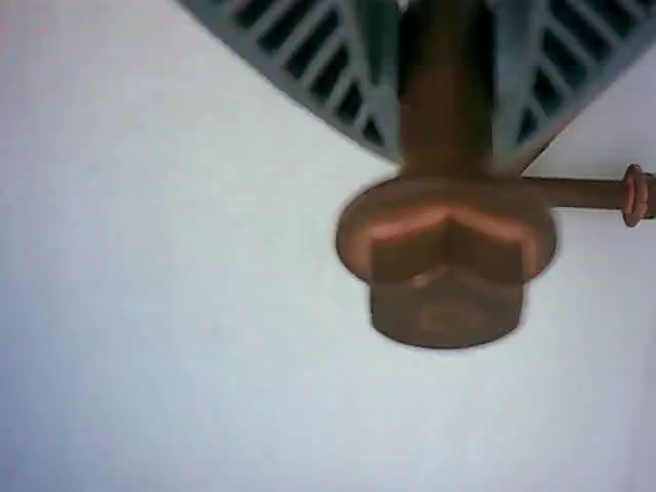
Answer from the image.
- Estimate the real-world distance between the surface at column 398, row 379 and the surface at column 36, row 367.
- 26.3 centimeters.
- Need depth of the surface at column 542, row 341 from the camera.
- 30.1 centimeters.
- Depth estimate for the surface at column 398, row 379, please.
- 30.4 centimeters.
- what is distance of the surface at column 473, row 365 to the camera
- 30.1 centimeters.
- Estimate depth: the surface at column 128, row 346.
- 33.7 centimeters.
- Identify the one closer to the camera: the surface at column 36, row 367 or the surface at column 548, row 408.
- The surface at column 548, row 408.
